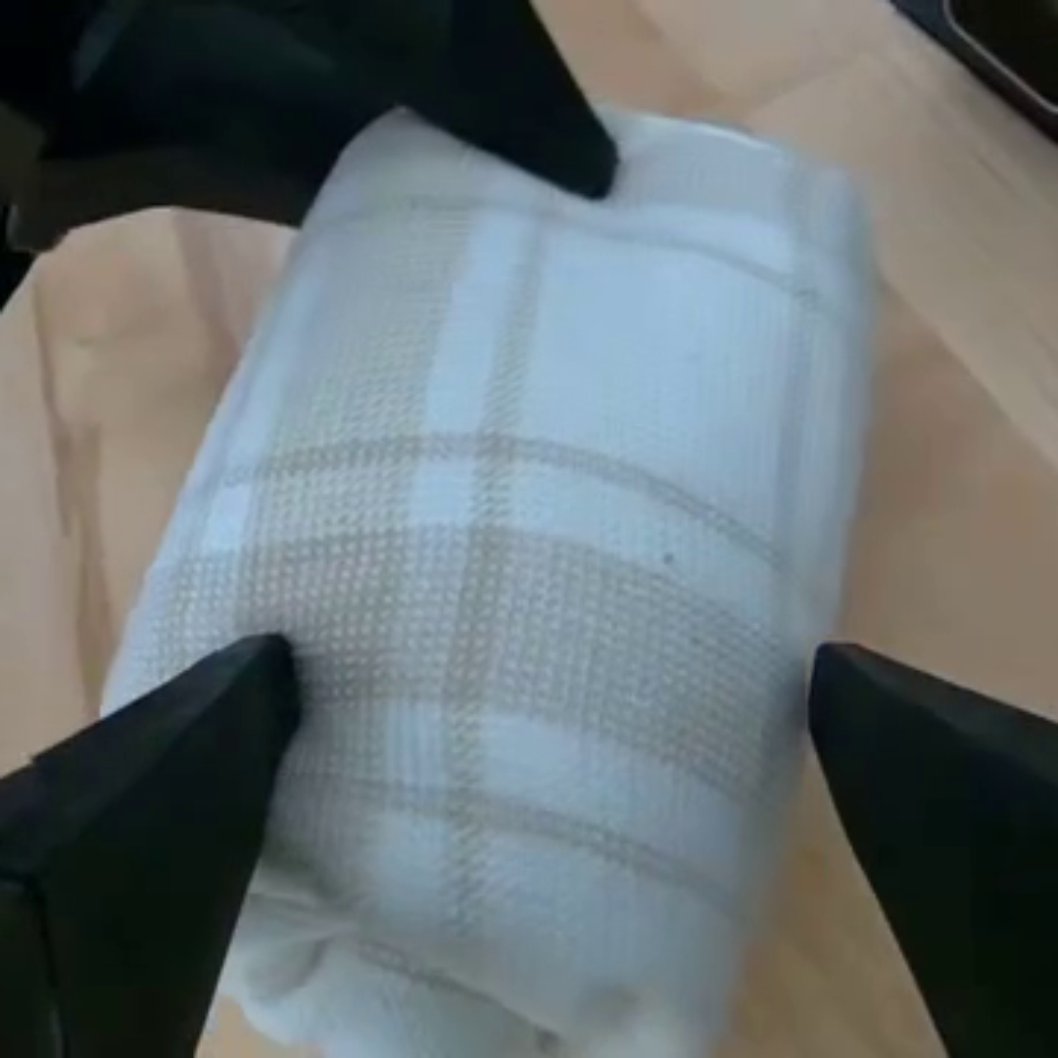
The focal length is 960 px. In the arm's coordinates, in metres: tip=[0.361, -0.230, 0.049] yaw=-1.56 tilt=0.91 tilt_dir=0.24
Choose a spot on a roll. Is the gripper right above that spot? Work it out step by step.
Roll: pixel (542, 501)
Spot straight below the gripper: (548, 707)
Offset right in the picture ≈ 0.002 m
Offset up in the picture ≈ 0.020 m
Picture right, in the arm's axes = (cos(yaw), sin(yaw)) = (cos(-1.56), sin(-1.56)) = (0.011, -1.000)
Picture up, in the arm's axes = (-sin(yaw), cos(yaw)) = (1.000, 0.011)
Move = offset right × picture right + offset up × picture up = 0.002 × (0.011, -1.000) + 0.020 × (1.000, 0.011) = (0.020, -0.002) m
Goal = tip + move = (0.361, -0.230) + (0.020, -0.002) = (0.381, -0.232) m
Distance to move = √(0.020² + (-0.002)²) = 0.02010 m
Lined up (within 0.02 m)? 0.02010 ≥ 0.02, so no
